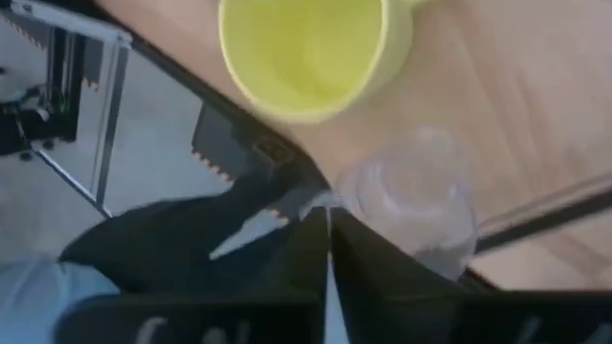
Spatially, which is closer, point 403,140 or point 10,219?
point 403,140

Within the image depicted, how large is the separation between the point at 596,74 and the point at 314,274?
8.13 inches

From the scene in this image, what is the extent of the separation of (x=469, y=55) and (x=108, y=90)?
196.7cm

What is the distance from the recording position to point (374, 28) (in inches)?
8.08

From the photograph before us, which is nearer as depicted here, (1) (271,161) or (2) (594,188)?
(2) (594,188)

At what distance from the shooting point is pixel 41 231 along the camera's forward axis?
2.473 meters

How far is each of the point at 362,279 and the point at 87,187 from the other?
247.0 centimetres

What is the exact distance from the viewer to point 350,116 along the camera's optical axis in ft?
0.804

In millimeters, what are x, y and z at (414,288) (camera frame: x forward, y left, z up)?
(60, -20, -21)

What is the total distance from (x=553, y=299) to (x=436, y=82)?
0.656ft

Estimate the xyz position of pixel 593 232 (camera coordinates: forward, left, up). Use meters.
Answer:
(0.325, -0.282, -0.060)

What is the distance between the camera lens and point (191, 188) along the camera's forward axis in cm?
167.1

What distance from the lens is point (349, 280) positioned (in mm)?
82

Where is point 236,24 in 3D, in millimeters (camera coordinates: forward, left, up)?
(165, 35, 75)

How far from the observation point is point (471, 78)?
0.204 metres

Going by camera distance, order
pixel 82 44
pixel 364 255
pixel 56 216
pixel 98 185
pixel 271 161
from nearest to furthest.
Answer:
pixel 364 255 → pixel 271 161 → pixel 82 44 → pixel 98 185 → pixel 56 216

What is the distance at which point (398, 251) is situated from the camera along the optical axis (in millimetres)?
76

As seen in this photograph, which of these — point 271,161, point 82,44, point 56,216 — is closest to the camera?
point 271,161

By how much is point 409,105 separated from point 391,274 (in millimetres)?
181

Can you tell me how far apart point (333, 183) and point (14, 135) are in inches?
23.41

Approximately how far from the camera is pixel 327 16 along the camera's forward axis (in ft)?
0.694

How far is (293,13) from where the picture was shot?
0.640 ft
